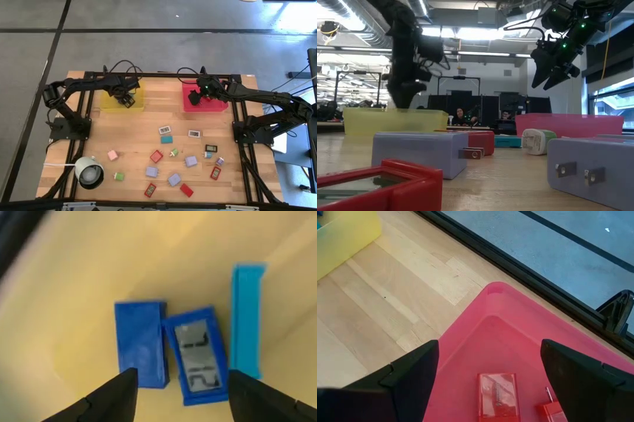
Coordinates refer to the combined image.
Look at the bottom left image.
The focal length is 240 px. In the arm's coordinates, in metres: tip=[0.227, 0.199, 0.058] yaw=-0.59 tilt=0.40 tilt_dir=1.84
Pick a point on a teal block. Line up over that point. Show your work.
Teal block: pixel (247, 320)
Where the gripper would land: (198, 360)
Error right in the image ≈ 0.028 m
Error up in the image ≈ 0.026 m
Image right, in the arm's axes = (cos(yaw), sin(yaw)) = (cos(-0.59), sin(-0.59)) = (0.831, -0.556)
Image up, in the arm's axes = (-sin(yaw), cos(yaw)) = (0.556, 0.831)
Move = error right × image right + error up × image up = 0.028 × (0.831, -0.556) + 0.026 × (0.556, 0.831) = (0.038, 0.006) m
New position = tip + move = (0.227, 0.199) + (0.038, 0.006) = (0.265, 0.205) m
Length of the move = √(0.038² + 0.006²) = 0.038 m
Lined up before the move (within 0.02 m)? 0.038 ≥ 0.02, so no
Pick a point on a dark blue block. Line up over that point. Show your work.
Dark blue block: pixel (140, 343)
Where the gripper would land: (198, 360)
Error right in the image ≈ -0.040 m
Error up in the image ≈ 0.009 m
Image right, in the arm's axes = (cos(yaw), sin(yaw)) = (cos(-0.59), sin(-0.59)) = (0.831, -0.556)
Image up, in the arm's axes = (-sin(yaw), cos(yaw)) = (0.556, 0.831)
Move = error right × image right + error up × image up = -0.040 × (0.831, -0.556) + 0.009 × (0.556, 0.831) = (-0.028, 0.030) m
New position = tip + move = (0.227, 0.199) + (-0.028, 0.030) = (0.199, 0.229) m
Length of the move = √((-0.028)² + 0.030²) = 0.041 m
Lined up before the move (within 0.02 m)? 0.041 ≥ 0.02, so no
